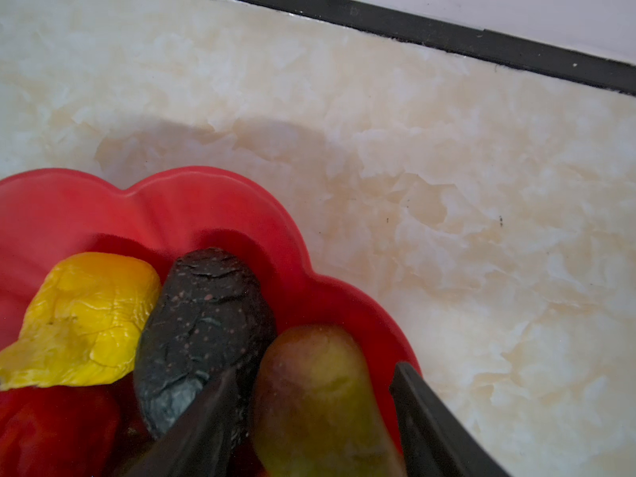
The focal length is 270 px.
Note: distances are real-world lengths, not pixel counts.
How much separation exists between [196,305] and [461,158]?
172 mm

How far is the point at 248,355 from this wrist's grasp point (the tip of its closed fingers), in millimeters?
29

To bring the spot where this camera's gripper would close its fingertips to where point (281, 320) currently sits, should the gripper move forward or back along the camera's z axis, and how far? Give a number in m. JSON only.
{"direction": "forward", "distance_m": 0.034}

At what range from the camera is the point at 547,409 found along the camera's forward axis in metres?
0.160

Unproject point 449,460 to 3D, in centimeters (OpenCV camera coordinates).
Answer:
(3.1, 4.9, 6.6)

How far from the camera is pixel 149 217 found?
4.78 inches

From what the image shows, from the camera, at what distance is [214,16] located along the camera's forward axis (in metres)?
0.177

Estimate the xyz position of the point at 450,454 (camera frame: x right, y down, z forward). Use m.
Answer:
(0.031, 0.048, 0.066)

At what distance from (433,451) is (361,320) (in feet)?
0.153

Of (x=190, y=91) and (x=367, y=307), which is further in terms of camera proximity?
(x=190, y=91)

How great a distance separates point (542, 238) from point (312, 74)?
0.177 meters

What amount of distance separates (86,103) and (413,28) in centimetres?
23.4

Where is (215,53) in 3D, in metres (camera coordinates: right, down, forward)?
(-0.069, -0.115, 0.174)

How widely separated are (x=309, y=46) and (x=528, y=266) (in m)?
0.194

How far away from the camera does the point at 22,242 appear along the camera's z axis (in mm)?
117

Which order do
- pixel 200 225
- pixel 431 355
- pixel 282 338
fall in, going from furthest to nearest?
pixel 431 355, pixel 200 225, pixel 282 338

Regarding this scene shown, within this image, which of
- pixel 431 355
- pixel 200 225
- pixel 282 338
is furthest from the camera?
pixel 431 355

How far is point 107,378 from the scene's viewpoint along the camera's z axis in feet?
0.374

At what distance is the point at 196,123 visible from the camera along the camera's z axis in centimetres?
16.8

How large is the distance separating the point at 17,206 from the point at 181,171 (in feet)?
0.233

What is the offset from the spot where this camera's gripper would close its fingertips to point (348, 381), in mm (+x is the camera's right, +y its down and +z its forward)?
(11, -2, -3)

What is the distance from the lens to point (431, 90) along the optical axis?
0.178 meters

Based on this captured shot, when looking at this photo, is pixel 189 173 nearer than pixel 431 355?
Yes

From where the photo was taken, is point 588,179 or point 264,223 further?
point 588,179

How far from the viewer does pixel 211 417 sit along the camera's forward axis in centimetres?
7.6

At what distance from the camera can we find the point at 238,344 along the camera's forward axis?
0.348 ft

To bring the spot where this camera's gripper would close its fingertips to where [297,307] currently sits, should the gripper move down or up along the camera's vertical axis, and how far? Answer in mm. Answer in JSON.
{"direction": "up", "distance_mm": 18}
